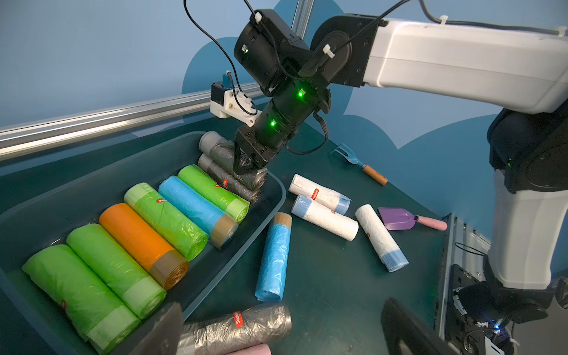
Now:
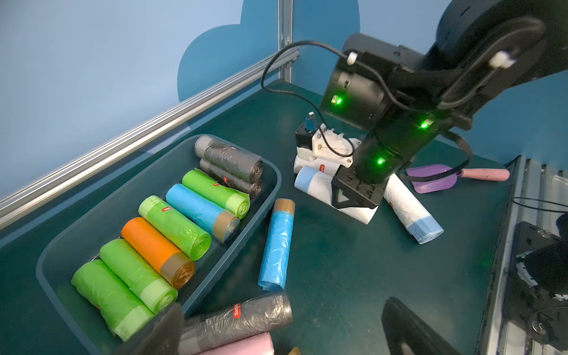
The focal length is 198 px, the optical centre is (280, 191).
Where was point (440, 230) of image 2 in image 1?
[406, 262]
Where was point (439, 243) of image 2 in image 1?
[401, 273]
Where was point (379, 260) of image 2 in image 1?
[359, 282]
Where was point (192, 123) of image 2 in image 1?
[187, 117]
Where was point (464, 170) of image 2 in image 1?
[419, 217]
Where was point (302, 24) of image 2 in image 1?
hidden
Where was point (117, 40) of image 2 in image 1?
[142, 12]
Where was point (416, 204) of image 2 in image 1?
[389, 238]
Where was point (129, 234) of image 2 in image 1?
[111, 221]
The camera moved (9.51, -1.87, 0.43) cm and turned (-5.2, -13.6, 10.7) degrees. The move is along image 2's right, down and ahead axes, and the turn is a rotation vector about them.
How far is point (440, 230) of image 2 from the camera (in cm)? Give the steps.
Same point in image 1: (406, 262)
Lens distortion: small
With the camera's turn undone = (406, 262) rotated by (5.2, 13.6, -10.7) degrees = (493, 222)
Disparity in x = 493 − 440 = 53 px
Pixels from centre = 493 − 280 = 213 px
Depth = (focal length × move right − pixels from centre × move ahead) / disparity = (198 × 9.51 − 213 × 0.43) / 53 = (1882.98 − 91.59) / 53 = 1791.39 / 53 = 33.8 cm
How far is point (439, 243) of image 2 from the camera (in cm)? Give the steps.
Same point in image 1: (401, 273)
Lens distortion: small
With the camera's turn undone = (401, 273) rotated by (5.2, 13.6, -10.7) degrees = (488, 235)
Disparity in x = 488 − 439 = 49 px
Pixels from centre = 488 − 280 = 208 px
Depth = (focal length × move right − pixels from centre × move ahead) / disparity = (198 × 9.51 − 208 × 0.43) / 49 = (1882.98 − 89.44) / 49 = 1793.54 / 49 = 36.6 cm
